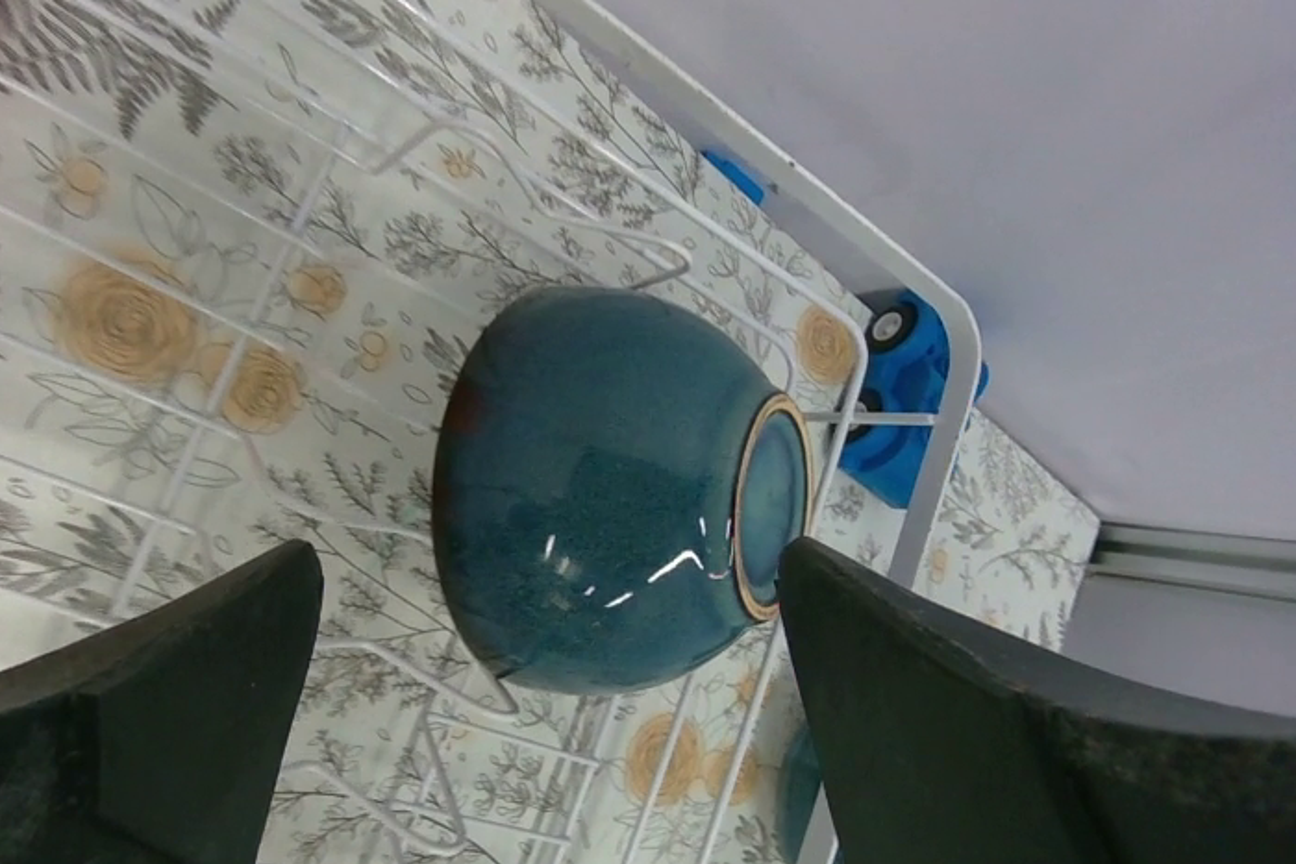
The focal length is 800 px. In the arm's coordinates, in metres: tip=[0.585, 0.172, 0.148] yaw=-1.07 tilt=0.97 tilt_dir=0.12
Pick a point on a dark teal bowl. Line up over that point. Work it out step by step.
Dark teal bowl: at (623, 470)
Going straight down, the gripper lands at: (451, 528)
Offset right in the picture: about 0.033 m
Offset up in the picture: about 0.014 m
Picture right, in the arm's axes = (cos(yaw), sin(yaw)) = (cos(-1.07), sin(-1.07)) = (0.480, -0.877)
Picture up, in the arm's axes = (-sin(yaw), cos(yaw)) = (0.877, 0.480)
Move = offset right * picture right + offset up * picture up = 0.033 * (0.480, -0.877) + 0.014 * (0.877, 0.480) = (0.028, -0.022) m
Goal = tip + move = (0.585, 0.172) + (0.028, -0.022) = (0.613, 0.150) m
Length of the move = sqrt(0.028^2 + (-0.022)^2) = 0.036 m
Lined up before moving (within 0.02 m)? 0.036 >= 0.02, so no
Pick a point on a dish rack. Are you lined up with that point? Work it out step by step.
Dish rack: at (367, 128)
Going straight down, the gripper lands at: (451, 528)
Offset right in the picture: about 0.004 m
Offset up in the picture: about 0.129 m
Picture right, in the arm's axes = (cos(yaw), sin(yaw)) = (cos(-1.07), sin(-1.07)) = (0.480, -0.877)
Picture up, in the arm's axes = (-sin(yaw), cos(yaw)) = (0.877, 0.480)
Move = offset right * picture right + offset up * picture up = 0.004 * (0.480, -0.877) + 0.129 * (0.877, 0.480) = (0.115, 0.058) m
Goal = tip + move = (0.585, 0.172) + (0.115, 0.058) = (0.700, 0.230) m
Length of the move = sqrt(0.115^2 + 0.058^2) = 0.129 m
Lined up (within 0.02 m)? 0.129 >= 0.02, so no
